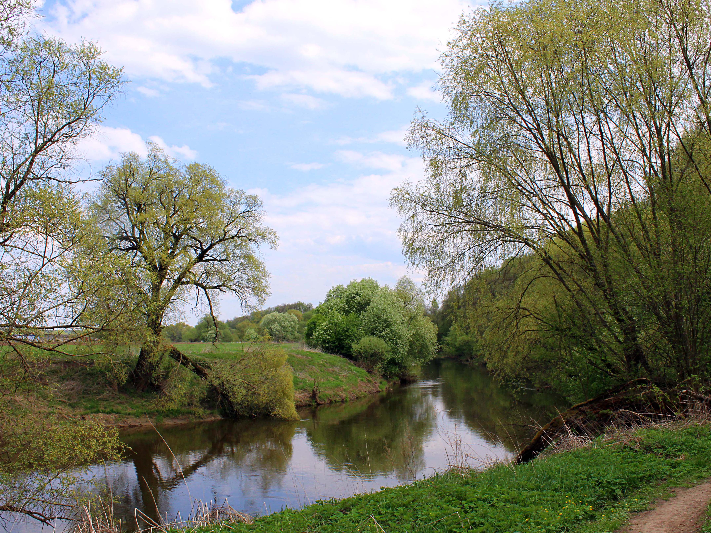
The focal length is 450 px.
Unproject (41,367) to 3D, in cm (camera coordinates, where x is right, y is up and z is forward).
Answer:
(-637, -204, 920)

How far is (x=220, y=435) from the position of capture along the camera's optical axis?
65.1 feet

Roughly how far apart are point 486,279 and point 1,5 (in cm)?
1205

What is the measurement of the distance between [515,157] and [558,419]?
23.0 feet

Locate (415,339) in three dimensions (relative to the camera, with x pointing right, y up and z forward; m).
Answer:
(5.45, -6.65, 40.60)

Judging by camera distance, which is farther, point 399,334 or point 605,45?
point 399,334

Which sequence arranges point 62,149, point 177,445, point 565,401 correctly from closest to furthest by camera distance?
point 62,149
point 177,445
point 565,401

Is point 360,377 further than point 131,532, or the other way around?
point 360,377

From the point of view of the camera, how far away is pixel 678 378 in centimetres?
1042

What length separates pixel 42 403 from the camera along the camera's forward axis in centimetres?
1097

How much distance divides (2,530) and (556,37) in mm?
17075

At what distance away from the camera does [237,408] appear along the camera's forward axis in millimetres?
23053

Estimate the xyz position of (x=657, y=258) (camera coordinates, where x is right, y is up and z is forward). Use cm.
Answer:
(686, 19, 1005)

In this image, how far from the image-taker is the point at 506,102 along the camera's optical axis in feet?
39.8

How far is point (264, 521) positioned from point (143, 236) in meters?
17.5

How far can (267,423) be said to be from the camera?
2207cm

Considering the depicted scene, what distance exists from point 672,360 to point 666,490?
5.45m

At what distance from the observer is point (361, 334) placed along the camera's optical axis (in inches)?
1541

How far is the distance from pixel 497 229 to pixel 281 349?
15.0 m

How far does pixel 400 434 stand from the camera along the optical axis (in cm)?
1861

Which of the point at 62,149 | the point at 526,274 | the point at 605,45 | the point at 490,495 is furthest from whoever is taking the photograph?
the point at 526,274

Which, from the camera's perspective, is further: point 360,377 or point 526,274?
point 360,377

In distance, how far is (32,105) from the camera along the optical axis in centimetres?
898
